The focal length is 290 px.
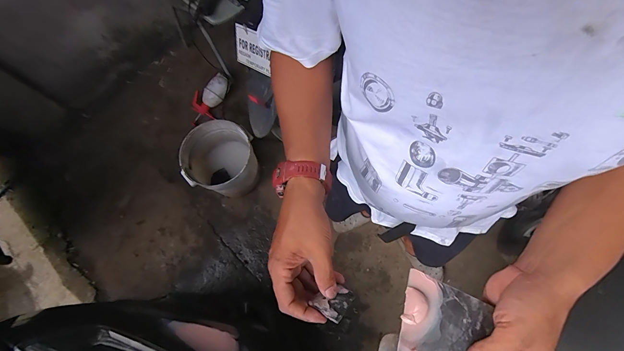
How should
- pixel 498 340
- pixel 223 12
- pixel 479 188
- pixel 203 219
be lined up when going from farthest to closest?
pixel 203 219 → pixel 223 12 → pixel 479 188 → pixel 498 340

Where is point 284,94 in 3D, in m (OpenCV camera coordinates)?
(-0.037, -0.108, 0.380)

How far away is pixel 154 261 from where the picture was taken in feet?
4.673

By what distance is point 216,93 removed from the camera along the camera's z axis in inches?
62.11

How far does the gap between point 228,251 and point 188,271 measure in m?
0.212

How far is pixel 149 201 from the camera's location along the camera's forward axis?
153.1cm

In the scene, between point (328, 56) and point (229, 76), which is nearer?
point (328, 56)

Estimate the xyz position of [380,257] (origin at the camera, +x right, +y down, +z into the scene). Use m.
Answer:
(0.326, 0.390, 1.370)

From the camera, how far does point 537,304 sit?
10.64 inches

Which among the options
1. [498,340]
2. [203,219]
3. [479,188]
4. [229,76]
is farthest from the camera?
[229,76]

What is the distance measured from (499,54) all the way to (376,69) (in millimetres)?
99

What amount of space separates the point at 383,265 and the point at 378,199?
3.333 ft

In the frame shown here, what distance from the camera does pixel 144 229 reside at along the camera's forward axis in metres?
1.454

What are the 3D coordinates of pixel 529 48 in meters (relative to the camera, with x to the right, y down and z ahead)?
(0.142, -0.083, 0.187)

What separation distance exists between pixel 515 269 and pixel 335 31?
13.17 inches

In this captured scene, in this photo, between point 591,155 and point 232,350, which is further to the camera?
point 232,350

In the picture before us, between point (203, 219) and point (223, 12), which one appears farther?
point (203, 219)

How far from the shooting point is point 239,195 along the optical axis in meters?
1.467

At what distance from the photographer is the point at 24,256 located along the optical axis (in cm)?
144.6

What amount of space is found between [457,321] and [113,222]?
1.702m

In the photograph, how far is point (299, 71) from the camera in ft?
1.251

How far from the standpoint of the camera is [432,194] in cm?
36.3

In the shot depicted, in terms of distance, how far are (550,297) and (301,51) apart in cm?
37.6
